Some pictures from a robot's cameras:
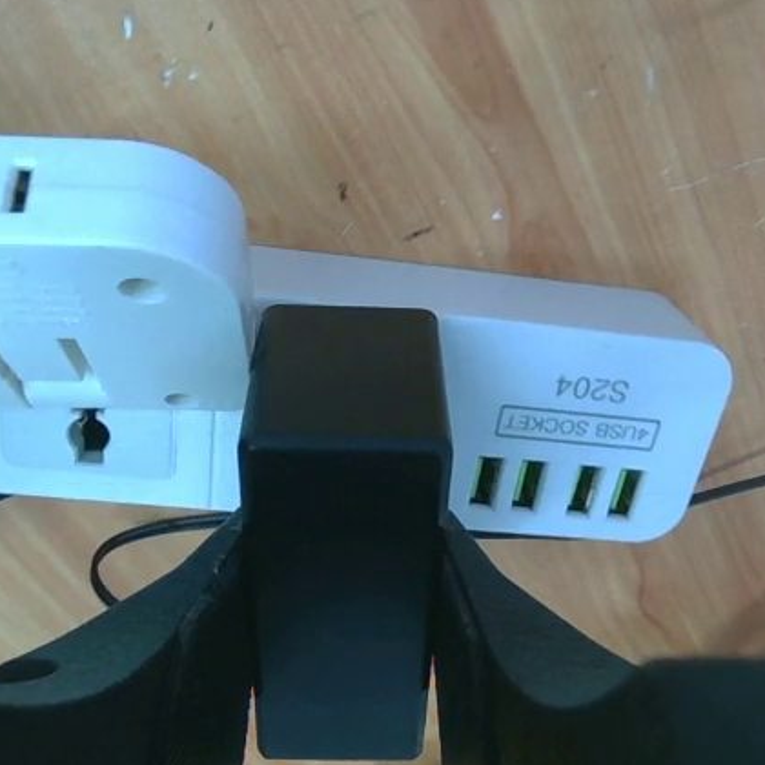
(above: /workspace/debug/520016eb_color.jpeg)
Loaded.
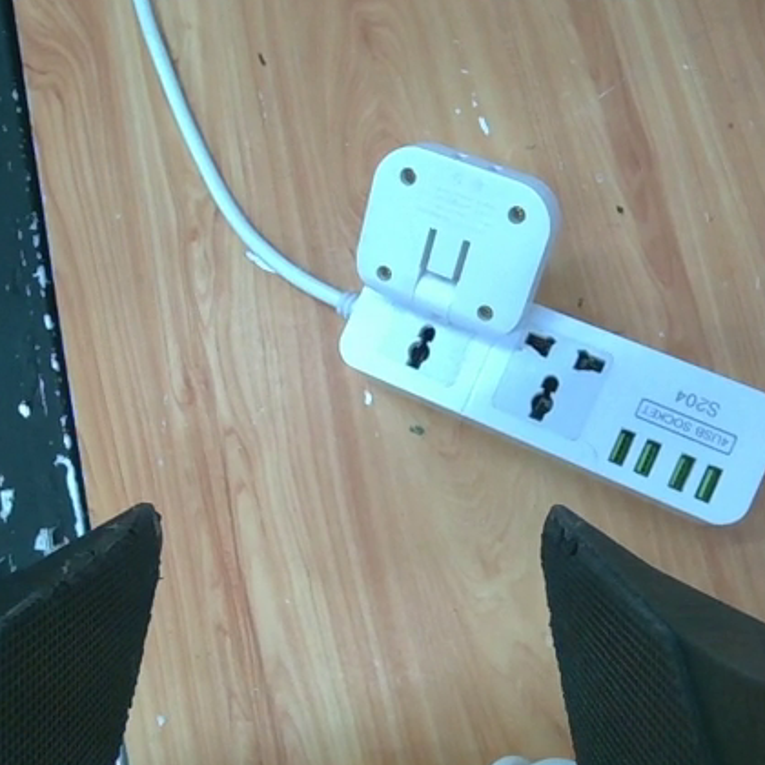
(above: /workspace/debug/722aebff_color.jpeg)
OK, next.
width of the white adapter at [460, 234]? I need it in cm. 6.5
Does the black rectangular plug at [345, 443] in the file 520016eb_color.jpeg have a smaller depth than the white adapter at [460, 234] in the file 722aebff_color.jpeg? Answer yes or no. yes
